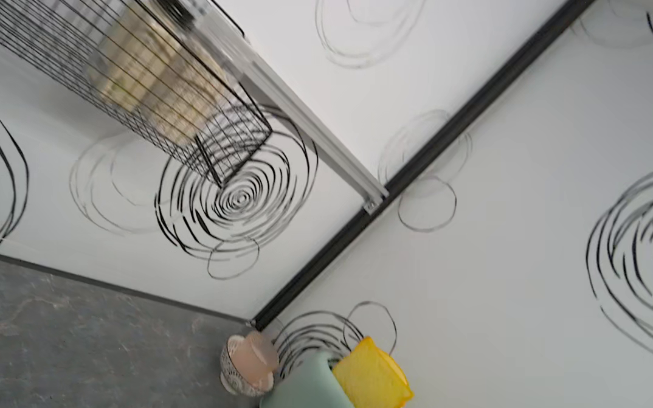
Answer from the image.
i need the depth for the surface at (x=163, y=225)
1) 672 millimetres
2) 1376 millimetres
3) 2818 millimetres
1)
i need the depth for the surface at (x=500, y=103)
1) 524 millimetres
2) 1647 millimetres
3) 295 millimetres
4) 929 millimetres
4)
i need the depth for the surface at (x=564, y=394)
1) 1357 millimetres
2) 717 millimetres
2)
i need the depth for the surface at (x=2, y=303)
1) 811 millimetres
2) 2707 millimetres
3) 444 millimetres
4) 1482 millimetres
3)
